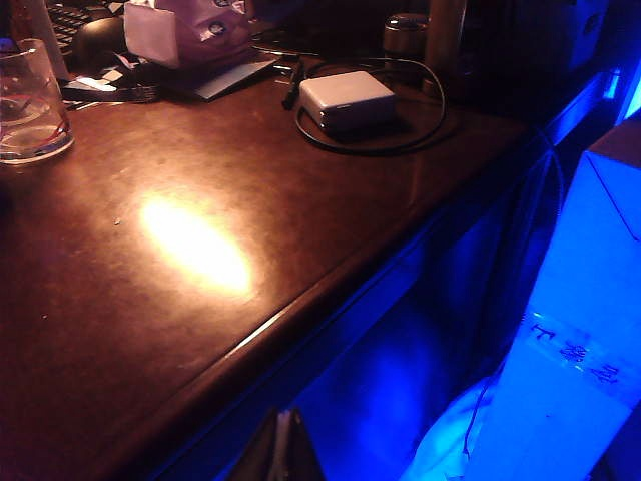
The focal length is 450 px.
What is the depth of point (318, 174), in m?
0.385
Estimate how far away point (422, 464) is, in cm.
84.8
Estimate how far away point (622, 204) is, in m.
0.341
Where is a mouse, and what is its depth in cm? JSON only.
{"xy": [98, 39], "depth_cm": 61.6}
